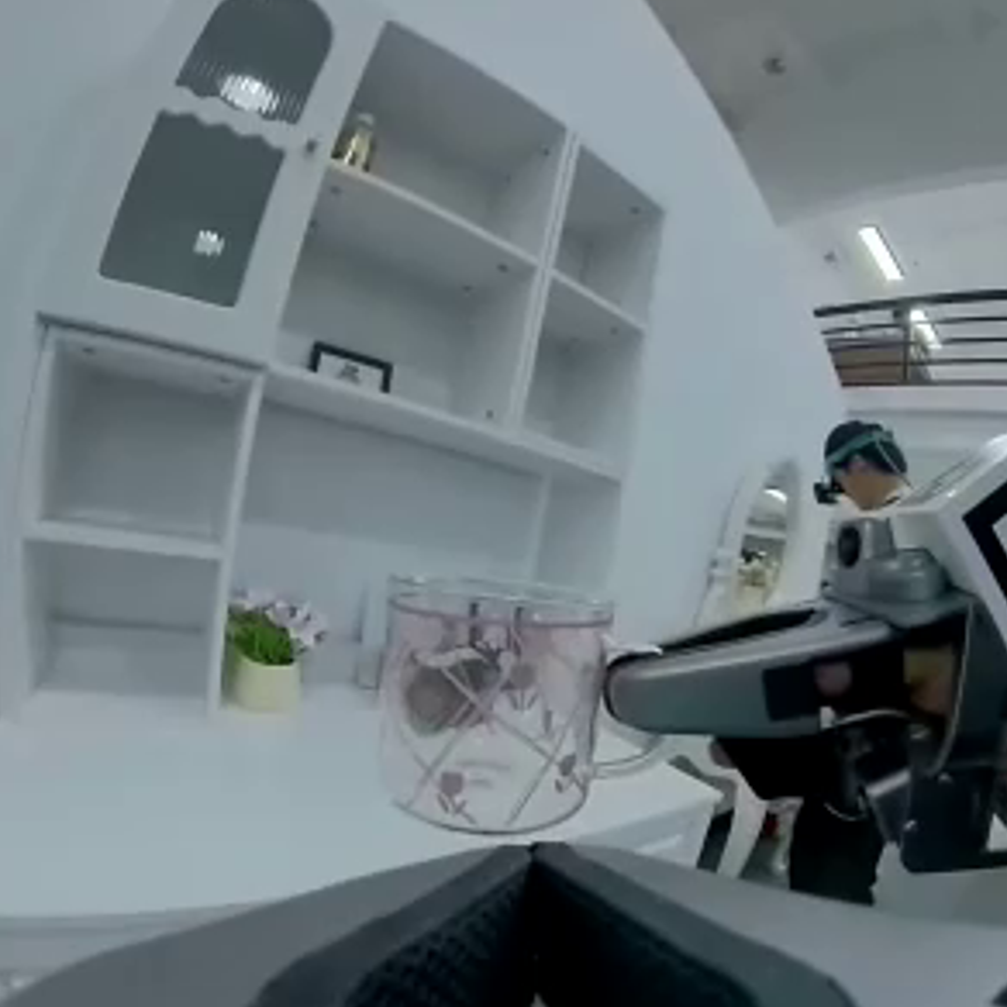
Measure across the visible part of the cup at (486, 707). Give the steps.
True size ≈ 7.6 cm
Opposite edges: (381, 701), (594, 714)
Size in the image = sqrt((594 - 381)^2 + (714 - 701)^2) = 213 px
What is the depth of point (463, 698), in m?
0.165
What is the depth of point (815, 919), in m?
0.068
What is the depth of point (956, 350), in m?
3.528
